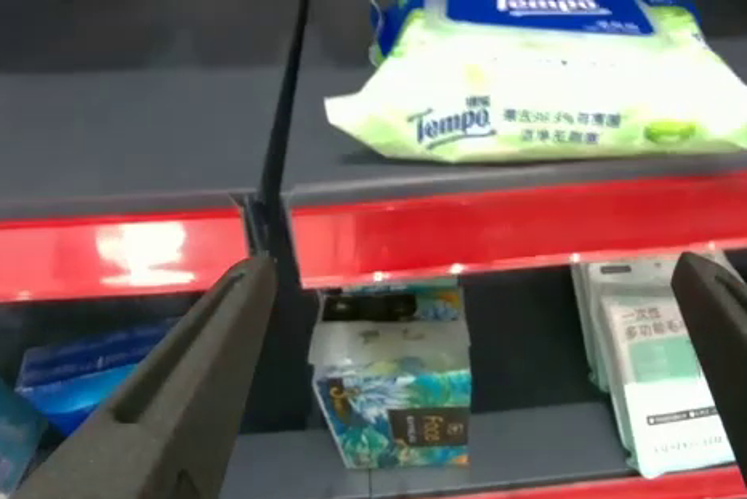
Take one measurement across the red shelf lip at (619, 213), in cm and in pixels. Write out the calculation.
Actual size ≈ 3.8 cm
Opposite edges: (617, 182), (623, 256)
Size in the image = sqrt((623 - 617)^2 + (256 - 182)^2) = 74 px
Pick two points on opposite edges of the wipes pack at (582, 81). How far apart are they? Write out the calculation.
Actual size ≈ 16.5 cm
Opposite edges: (369, 81), (739, 81)
Size in the image = 739 - 369 = 370 px
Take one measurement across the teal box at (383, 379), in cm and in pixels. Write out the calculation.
Actual size ≈ 13.3 cm
Opposite edges: (313, 384), (470, 375)
Size in the image = sqrt((470 - 313)^2 + (384 - 375)^2) = 157 px
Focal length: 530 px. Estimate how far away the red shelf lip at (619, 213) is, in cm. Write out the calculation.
Depth = focal length * actual size / size in the image = 530 * 3.8 / 74 = 27.2 cm
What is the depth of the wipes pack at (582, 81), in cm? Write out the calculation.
Depth = focal length * actual size / size in the image = 530 * 16.5 / 370 = 23.6 cm
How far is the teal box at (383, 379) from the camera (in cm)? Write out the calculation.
Depth = focal length * actual size / size in the image = 530 * 13.3 / 157 = 44.9 cm
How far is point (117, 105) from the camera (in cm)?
30.5
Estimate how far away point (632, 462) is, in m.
0.583
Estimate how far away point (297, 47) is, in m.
0.359
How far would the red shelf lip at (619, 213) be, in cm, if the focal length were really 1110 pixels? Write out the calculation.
Depth = focal length * actual size / size in the image = 1110 * 3.8 / 74 = 57.0 cm
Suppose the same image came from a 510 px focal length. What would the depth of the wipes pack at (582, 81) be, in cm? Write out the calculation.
Depth = focal length * actual size / size in the image = 510 * 16.5 / 370 = 22.7 cm
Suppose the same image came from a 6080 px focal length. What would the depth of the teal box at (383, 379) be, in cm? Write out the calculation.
Depth = focal length * actual size / size in the image = 6080 * 13.3 / 157 = 515.1 cm
